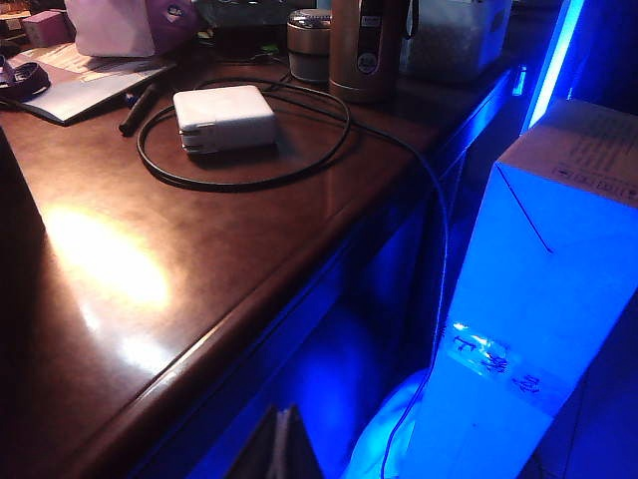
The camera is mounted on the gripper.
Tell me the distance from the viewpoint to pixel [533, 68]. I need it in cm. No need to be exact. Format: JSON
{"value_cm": 64}
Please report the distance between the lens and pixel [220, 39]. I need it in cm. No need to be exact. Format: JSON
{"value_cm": 58}
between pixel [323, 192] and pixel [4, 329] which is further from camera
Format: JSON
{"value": "pixel [323, 192]"}
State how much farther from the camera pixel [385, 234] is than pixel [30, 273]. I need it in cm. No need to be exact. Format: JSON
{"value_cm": 10}
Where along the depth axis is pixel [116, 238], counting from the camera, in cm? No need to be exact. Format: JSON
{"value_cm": 29}
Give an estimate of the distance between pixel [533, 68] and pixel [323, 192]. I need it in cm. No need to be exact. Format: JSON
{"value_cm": 46}
